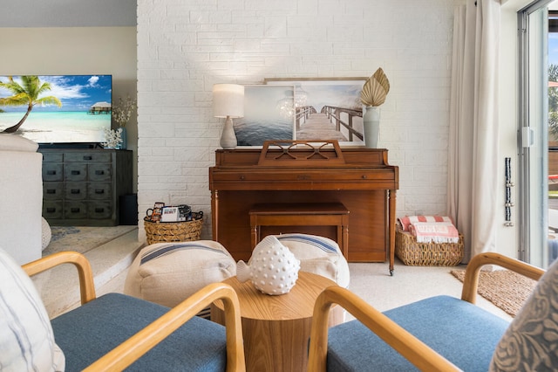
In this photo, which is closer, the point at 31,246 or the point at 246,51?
the point at 31,246

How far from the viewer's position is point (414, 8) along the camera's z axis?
3.05 meters

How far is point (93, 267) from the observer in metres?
2.44

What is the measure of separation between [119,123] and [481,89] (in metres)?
4.02

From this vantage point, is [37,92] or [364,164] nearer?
[364,164]

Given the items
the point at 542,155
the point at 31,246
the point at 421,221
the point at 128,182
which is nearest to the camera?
the point at 31,246

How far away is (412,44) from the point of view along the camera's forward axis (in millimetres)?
3062

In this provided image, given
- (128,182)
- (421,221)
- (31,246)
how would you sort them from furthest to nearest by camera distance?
(128,182) → (421,221) → (31,246)

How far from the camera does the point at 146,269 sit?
143 centimetres

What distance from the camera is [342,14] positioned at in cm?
307

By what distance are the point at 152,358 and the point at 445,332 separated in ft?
2.40

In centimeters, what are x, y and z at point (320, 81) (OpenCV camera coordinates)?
(38, -97, 308)

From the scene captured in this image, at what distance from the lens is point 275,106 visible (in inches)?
121

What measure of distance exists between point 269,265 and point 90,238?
2.85 meters

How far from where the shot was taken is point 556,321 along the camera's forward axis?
38 centimetres

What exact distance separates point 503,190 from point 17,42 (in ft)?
19.5

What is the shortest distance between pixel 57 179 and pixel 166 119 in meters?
1.79

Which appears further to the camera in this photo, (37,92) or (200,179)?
(37,92)

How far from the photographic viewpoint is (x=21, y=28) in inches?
176

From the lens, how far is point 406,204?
3127 millimetres

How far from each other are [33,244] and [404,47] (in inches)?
127

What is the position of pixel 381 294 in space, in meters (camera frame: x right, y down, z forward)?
(0.67, 0.71, 2.17)

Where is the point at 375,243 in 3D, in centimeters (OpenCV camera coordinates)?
(84, 50, 291)
